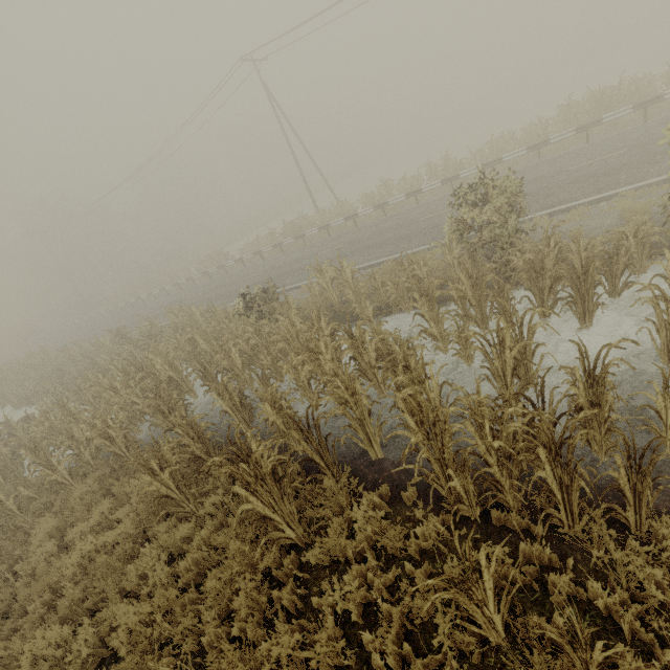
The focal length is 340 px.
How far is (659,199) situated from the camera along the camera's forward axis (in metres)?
8.74

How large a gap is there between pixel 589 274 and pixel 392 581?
599 cm

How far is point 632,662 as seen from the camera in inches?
109

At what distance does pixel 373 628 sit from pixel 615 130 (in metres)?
21.1

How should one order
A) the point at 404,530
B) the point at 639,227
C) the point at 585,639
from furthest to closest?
the point at 639,227, the point at 404,530, the point at 585,639

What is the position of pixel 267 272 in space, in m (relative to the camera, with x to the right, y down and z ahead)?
(-4.07, -3.76, 20.20)

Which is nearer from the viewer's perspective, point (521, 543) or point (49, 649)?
point (521, 543)

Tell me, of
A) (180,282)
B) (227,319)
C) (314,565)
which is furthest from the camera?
(180,282)

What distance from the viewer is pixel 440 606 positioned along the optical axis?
350 centimetres

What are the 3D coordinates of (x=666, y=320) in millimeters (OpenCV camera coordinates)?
(4795, -205, 4848)

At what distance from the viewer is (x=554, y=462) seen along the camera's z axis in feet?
11.2

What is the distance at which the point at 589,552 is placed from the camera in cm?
369

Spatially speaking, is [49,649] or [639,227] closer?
[49,649]

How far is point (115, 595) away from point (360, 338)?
6111mm

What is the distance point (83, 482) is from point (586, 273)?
39.5 ft

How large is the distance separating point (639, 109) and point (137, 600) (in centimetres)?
2275

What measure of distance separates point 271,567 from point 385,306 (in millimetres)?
7630

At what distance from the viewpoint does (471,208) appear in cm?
852

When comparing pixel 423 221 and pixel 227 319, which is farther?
pixel 423 221

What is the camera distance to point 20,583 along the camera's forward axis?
22.2ft
